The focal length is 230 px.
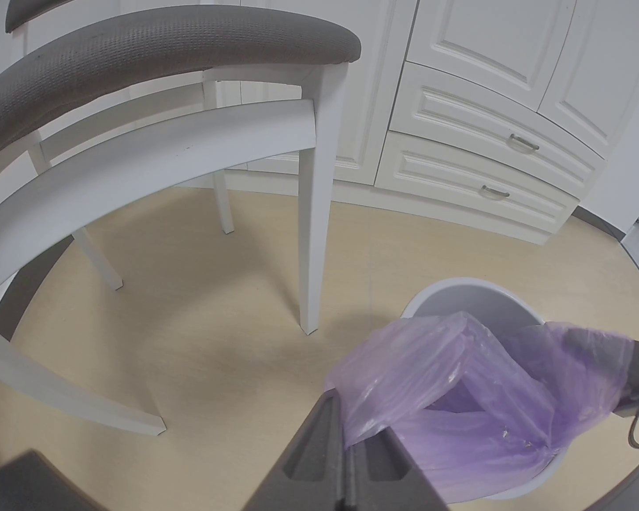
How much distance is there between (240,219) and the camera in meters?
0.671

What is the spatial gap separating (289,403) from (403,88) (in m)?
0.723

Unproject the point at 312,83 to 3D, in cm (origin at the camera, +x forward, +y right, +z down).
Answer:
(15.3, -0.8, -13.2)

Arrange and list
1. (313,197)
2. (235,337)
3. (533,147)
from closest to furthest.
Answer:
(313,197) → (235,337) → (533,147)

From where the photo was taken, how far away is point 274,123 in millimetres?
151

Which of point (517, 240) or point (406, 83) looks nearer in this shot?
point (406, 83)

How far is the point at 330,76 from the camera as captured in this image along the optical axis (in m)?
0.146

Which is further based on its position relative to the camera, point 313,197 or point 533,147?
point 533,147

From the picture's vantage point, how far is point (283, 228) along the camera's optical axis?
0.651 meters

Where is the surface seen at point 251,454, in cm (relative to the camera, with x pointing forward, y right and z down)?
(27.3, -11.4, 30.5)

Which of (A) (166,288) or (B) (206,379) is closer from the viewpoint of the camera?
(B) (206,379)

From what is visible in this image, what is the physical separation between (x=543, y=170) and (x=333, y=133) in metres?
0.780

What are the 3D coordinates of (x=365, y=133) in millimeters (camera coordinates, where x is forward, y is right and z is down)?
(579, 119, -335)

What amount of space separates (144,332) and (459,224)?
3.232 ft

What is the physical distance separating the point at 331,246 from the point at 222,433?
0.488 metres

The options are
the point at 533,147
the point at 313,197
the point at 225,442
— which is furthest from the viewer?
the point at 533,147

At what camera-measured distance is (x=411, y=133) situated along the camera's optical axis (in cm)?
55.1

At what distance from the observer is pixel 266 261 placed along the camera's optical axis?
55.9 centimetres

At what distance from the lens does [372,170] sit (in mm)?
656

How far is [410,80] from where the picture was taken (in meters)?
0.455

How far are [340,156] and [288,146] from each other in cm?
52.7

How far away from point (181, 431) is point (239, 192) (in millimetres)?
701

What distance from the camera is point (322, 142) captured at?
18.3 centimetres
